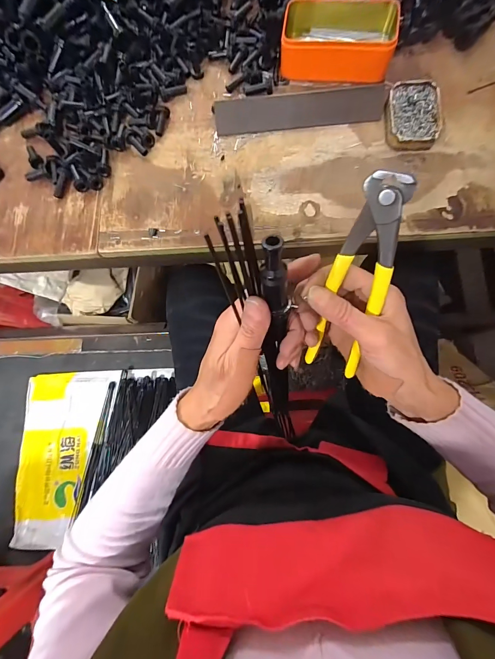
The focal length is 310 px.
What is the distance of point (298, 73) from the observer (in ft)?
1.43

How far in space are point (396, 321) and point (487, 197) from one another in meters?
0.27

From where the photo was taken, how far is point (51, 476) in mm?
1033

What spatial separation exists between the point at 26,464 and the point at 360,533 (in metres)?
1.21

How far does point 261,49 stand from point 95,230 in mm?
340

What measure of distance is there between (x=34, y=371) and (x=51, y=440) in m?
0.27

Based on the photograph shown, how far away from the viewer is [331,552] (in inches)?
8.79

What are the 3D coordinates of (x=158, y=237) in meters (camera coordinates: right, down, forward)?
(-0.116, -0.120, 0.409)

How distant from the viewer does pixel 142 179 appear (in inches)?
16.82

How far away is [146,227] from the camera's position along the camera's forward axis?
1.351ft

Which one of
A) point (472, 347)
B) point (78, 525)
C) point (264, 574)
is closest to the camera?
point (264, 574)

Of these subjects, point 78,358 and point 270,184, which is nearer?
point 270,184

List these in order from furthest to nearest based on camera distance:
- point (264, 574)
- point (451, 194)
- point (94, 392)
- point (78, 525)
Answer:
point (94, 392)
point (451, 194)
point (78, 525)
point (264, 574)

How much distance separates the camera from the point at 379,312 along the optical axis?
245 millimetres

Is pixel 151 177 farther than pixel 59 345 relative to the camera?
No

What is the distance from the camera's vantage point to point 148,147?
16.98 inches

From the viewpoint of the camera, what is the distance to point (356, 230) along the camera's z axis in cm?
22.6

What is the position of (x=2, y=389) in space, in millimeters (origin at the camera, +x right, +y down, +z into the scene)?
(-882, 215, 1131)

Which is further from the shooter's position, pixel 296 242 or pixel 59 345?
pixel 59 345

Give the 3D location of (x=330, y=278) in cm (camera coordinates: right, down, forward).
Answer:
(6.5, -4.0, 24.6)

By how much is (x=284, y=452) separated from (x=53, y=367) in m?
1.03

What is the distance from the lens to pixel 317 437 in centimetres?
48.5

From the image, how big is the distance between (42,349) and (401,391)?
1.25 m
